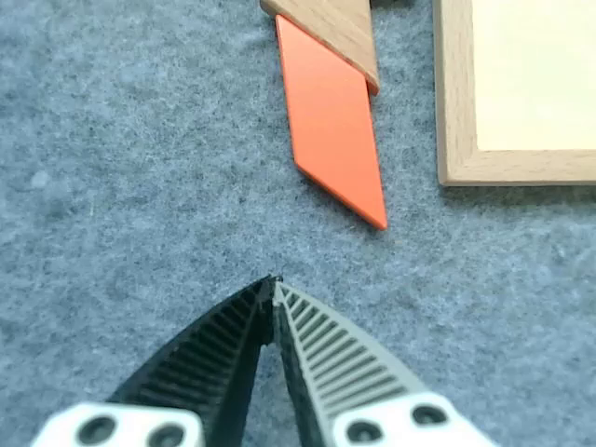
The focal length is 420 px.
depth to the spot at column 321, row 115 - 13 cm
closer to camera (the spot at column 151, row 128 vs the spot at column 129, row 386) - the spot at column 129, row 386
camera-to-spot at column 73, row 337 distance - 13 cm
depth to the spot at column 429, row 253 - 13 cm
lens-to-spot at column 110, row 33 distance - 14 cm
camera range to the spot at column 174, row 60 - 14 cm
